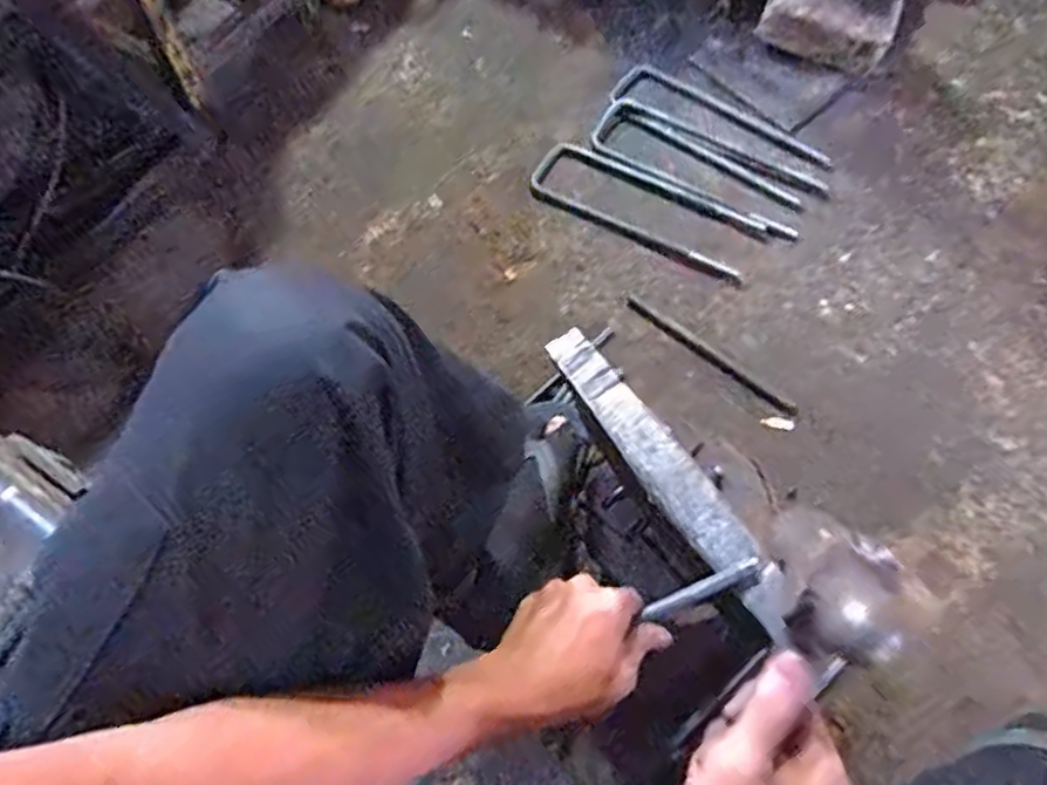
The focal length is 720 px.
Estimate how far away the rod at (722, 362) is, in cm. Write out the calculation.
Edges: (626, 296), (797, 414)
Physical span ≈ 29.4 cm
Span in the image = √((797 − 626)² + (414 − 296)²) = 208 px
Depth = focal length × physical span ÷ span in the image = 720 × 29.4 ÷ 208 = 101.8 cm
